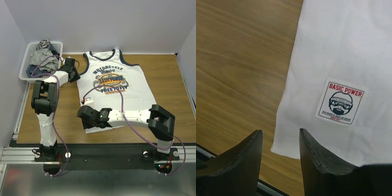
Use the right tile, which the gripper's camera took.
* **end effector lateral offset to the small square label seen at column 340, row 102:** 5.9 cm right
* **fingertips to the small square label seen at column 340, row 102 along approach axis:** 3.9 cm
